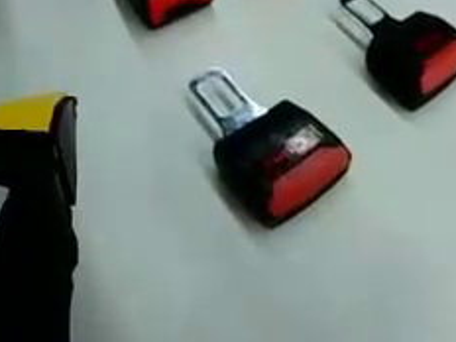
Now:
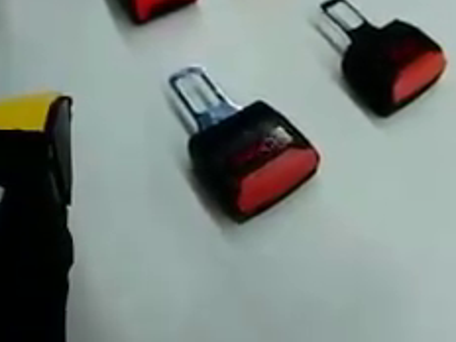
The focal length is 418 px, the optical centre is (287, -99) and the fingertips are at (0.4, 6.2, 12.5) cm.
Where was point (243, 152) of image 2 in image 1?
[272, 156]
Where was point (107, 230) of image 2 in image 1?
[130, 242]
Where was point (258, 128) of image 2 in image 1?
[286, 130]
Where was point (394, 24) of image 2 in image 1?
[416, 16]
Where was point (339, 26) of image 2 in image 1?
[360, 21]
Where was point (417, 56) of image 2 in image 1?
[442, 46]
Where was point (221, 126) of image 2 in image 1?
[246, 130]
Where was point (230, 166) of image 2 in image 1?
[260, 170]
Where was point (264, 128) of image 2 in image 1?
[292, 129]
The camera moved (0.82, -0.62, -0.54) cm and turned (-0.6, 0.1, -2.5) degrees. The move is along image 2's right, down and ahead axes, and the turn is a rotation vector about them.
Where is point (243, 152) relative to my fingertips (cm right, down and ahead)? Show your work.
In image 1: (272, 156)
Lens distortion: too large to triangulate
Depth ≈ 16.3 cm
Right of the camera ≈ -2.0 cm
Down from the camera ≈ 11.3 cm
From the fingertips = (right, down, depth) − fingertips = (-2.0, 11.3, 16.3) − (0.4, 6.2, 12.5) = (-2.4, 5.1, 3.8) cm
Between the fingers? no
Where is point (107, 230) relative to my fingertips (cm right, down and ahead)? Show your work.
In image 1: (130, 242)
Lens distortion: too large to triangulate
Depth ≈ 13.7 cm
Right of the camera ≈ -8.5 cm
Down from the camera ≈ 15.6 cm
From the fingertips = (right, down, depth) − fingertips = (-8.5, 15.6, 13.7) − (0.4, 6.2, 12.5) = (-8.9, 9.4, 1.2) cm
Between the fingers? no
